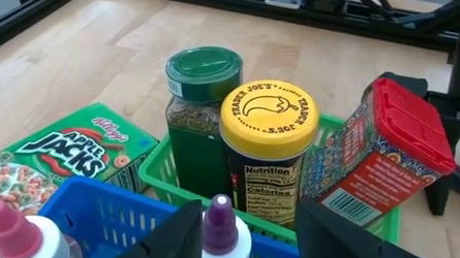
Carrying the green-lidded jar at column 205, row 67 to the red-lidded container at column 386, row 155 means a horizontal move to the right in the frame.
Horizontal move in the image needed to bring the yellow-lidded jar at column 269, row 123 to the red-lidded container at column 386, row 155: right.
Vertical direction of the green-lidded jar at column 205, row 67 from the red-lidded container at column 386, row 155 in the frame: up
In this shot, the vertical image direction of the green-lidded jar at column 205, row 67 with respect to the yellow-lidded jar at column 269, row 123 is up.
